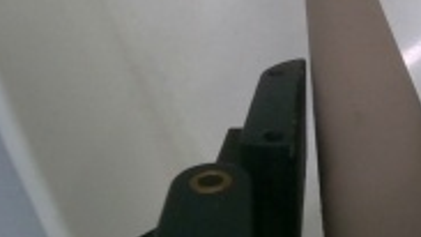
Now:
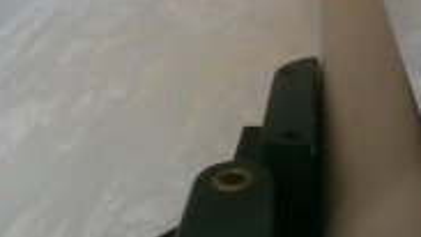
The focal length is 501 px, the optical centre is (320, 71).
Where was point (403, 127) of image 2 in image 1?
on the gripper
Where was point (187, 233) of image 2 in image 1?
on the gripper
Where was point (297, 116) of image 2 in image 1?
on the gripper
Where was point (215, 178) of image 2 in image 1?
on the gripper
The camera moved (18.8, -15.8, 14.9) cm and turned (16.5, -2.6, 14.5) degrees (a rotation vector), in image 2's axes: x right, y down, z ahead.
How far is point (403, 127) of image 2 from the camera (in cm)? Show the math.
Match in image 1: it moves with the camera, so can't triangulate
Depth ~ 8.9 cm
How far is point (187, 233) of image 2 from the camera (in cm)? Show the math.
Match in image 1: it moves with the camera, so can't triangulate
Depth ~ 6.0 cm
